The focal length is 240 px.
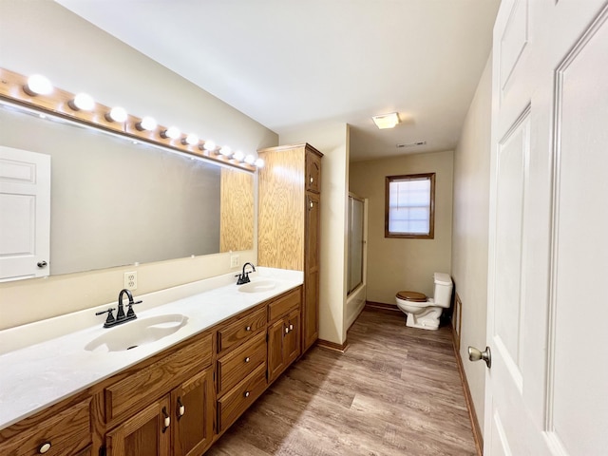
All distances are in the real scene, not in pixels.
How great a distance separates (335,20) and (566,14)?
1181 mm

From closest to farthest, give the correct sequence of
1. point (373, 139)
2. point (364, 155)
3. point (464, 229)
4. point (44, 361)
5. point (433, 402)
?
point (44, 361), point (433, 402), point (464, 229), point (373, 139), point (364, 155)

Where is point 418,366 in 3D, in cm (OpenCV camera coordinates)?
(111, 134, 232)

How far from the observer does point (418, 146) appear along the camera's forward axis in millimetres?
3252

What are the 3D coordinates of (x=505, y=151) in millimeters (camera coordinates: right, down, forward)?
(611, -232, 723)

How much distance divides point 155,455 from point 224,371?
0.43 meters

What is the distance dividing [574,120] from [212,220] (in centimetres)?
206

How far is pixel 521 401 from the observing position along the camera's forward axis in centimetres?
53

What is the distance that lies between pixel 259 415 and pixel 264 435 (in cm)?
17

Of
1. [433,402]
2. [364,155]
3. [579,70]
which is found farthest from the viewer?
[364,155]

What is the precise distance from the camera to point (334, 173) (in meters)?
2.57

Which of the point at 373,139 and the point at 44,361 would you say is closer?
the point at 44,361

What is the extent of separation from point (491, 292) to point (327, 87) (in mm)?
1750

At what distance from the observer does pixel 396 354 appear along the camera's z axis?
252 centimetres

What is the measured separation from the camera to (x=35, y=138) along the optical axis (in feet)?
3.68

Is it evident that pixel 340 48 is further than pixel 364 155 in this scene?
No

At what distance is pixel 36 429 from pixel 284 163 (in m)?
2.17

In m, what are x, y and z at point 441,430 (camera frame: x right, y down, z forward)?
(0.91, 1.35, 1.59)

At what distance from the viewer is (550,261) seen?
0.42 meters

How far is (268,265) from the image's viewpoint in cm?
248

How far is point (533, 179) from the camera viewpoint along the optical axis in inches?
19.3

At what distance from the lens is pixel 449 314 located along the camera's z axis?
3314 millimetres

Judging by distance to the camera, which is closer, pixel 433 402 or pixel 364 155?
pixel 433 402
